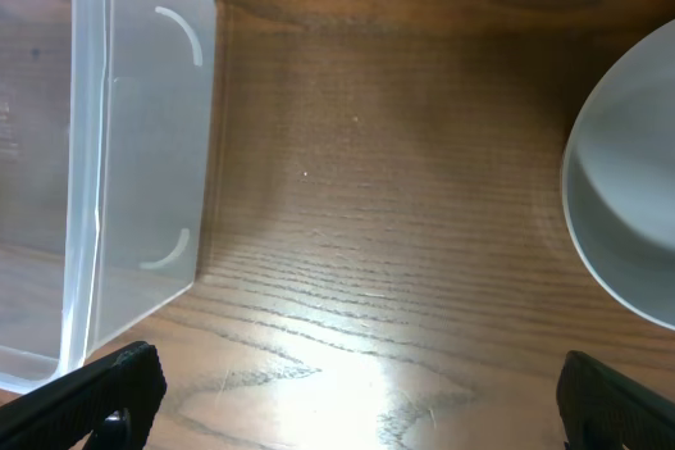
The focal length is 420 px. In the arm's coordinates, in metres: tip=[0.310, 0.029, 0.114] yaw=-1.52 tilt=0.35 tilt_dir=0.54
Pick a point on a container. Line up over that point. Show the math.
Container: at (80, 75)
Where the gripper would land: (395, 267)
Error right in the image ≈ -0.106 m
Error up in the image ≈ 0.082 m
Image right, in the arm's axes = (cos(yaw), sin(yaw)) = (cos(-1.52), sin(-1.52)) = (0.051, -0.999)
Image up, in the arm's axes = (-sin(yaw), cos(yaw)) = (0.999, 0.051)
Move = error right · image right + error up · image up = -0.106 · (0.051, -0.999) + 0.082 · (0.999, 0.051) = (0.077, 0.110) m
New position = tip + move = (0.310, 0.029) + (0.077, 0.110) = (0.387, 0.139) m
Length of the move = √(0.077² + 0.110²) = 0.134 m
Lined up before moving (within 0.02 m)? 0.134 ≥ 0.02, so no
